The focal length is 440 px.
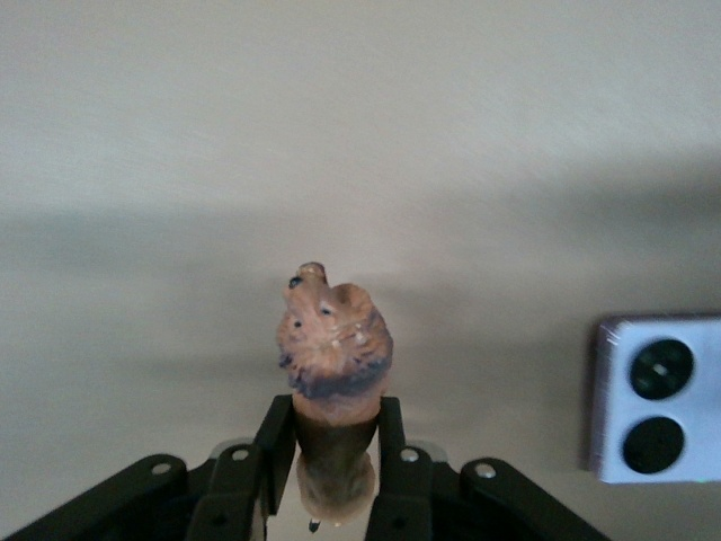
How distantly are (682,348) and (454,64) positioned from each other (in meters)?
0.170

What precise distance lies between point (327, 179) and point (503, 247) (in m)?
0.090

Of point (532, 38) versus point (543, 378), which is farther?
point (543, 378)

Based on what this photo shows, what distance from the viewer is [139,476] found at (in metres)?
0.107

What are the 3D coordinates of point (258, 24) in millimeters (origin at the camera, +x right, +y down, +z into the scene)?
(-47, -111, 192)

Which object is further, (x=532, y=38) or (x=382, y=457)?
(x=532, y=38)

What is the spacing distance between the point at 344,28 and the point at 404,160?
0.208ft

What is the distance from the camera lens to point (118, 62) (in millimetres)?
195

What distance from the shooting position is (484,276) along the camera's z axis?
21.3 cm

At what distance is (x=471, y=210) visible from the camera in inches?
8.15

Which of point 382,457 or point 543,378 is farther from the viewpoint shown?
point 543,378

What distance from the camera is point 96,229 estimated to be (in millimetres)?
209

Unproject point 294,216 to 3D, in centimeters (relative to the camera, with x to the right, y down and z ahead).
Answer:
(-3.3, -2.8, 20.8)

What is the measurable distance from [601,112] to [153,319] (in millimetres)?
236

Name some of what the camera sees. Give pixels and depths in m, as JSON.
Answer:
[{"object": "phone", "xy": [659, 395], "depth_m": 0.209}, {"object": "reddish-brown lion statue", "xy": [332, 339], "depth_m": 0.110}]

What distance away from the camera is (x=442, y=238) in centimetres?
21.0

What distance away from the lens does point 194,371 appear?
222 mm

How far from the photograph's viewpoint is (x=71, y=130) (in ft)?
0.659
